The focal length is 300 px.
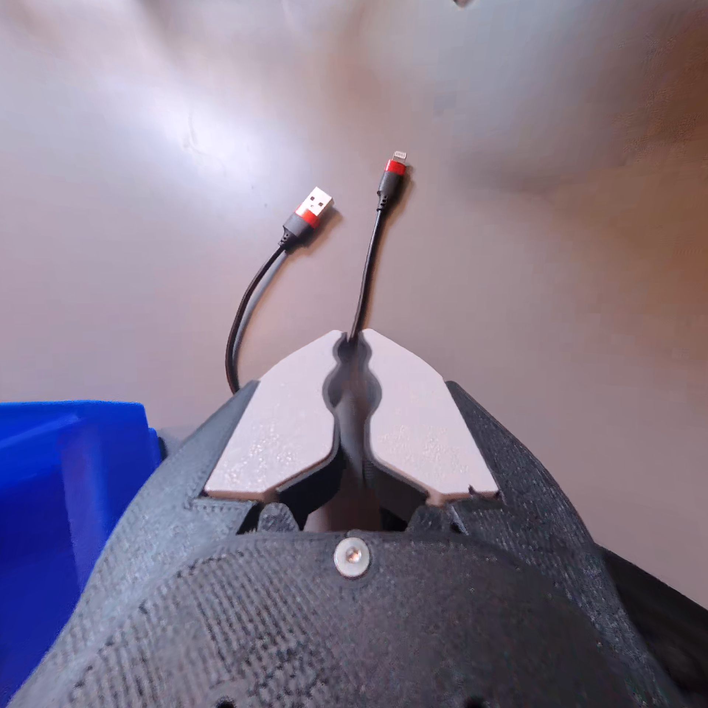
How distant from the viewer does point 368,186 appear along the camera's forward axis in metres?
0.16

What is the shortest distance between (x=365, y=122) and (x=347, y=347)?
12.6 centimetres

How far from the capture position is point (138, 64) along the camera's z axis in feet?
0.64

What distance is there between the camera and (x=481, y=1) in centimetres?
16.4

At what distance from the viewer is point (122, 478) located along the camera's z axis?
113mm

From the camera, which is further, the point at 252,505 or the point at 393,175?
the point at 393,175

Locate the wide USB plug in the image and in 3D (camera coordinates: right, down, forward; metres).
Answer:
(312, 208), at (-0.022, -0.076, 0.155)

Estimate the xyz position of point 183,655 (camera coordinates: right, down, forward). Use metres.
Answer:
(-0.023, 0.040, 0.040)

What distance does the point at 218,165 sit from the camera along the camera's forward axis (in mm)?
175

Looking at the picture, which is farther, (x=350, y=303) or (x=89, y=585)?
(x=350, y=303)

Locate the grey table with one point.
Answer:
[536, 268]

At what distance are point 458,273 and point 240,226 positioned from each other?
121mm

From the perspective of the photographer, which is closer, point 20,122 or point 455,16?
point 455,16

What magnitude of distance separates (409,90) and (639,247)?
14.1 centimetres

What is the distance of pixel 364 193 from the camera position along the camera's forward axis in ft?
0.52

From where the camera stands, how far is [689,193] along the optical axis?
13.4 centimetres

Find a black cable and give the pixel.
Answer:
(365, 273)

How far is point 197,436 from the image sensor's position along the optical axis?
0.08m

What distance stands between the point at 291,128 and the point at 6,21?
25.2 cm

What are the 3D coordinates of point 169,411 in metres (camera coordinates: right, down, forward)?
(-0.098, 0.030, 0.157)
